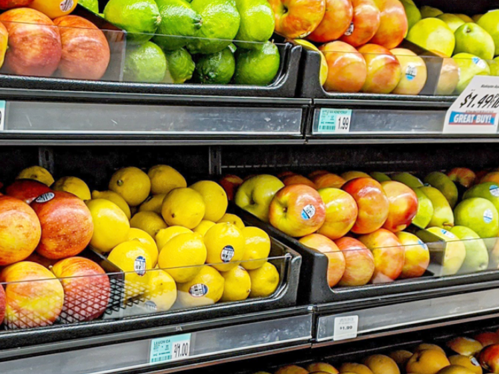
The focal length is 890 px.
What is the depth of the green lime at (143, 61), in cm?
146.5
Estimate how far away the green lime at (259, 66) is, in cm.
160.1
